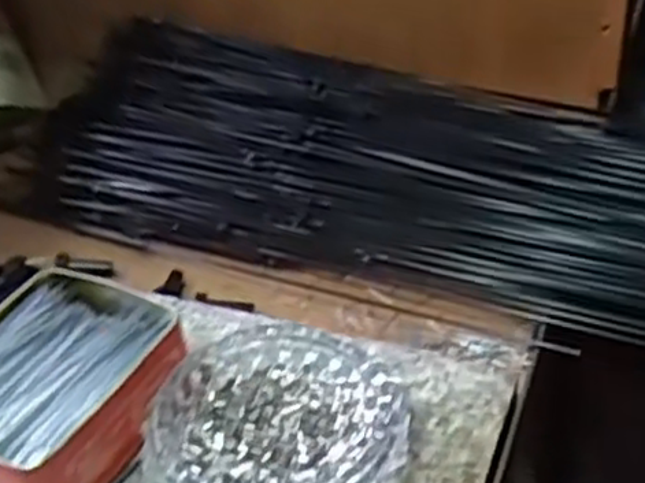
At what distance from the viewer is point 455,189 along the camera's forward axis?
2.060 ft

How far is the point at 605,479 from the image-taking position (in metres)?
1.341

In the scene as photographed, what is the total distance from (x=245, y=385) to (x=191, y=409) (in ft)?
0.104

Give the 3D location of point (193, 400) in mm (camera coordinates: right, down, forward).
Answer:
(-67, 82, 484)

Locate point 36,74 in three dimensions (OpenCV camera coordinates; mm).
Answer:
(-268, -156, 864)

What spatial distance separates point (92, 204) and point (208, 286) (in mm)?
127

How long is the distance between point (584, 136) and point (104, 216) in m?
0.357

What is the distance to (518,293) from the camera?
56.4 centimetres

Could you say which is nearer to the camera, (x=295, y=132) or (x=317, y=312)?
(x=317, y=312)

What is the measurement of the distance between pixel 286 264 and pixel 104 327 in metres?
0.149

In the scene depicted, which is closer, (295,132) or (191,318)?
(191,318)

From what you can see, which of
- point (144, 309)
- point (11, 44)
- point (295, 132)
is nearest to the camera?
point (144, 309)

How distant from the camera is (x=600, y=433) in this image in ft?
4.296

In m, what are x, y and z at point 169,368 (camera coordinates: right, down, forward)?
(-0.080, 0.067, 0.489)

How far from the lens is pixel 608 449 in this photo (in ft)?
4.330

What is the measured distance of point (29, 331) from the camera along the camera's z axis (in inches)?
19.79

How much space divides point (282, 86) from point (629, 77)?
0.292 m

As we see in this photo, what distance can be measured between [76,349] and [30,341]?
0.97 inches

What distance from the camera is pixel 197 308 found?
566 millimetres

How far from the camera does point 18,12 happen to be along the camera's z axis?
0.864 m

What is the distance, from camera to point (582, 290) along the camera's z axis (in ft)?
1.797

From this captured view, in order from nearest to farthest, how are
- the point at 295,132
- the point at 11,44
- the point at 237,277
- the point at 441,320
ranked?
1. the point at 441,320
2. the point at 237,277
3. the point at 295,132
4. the point at 11,44
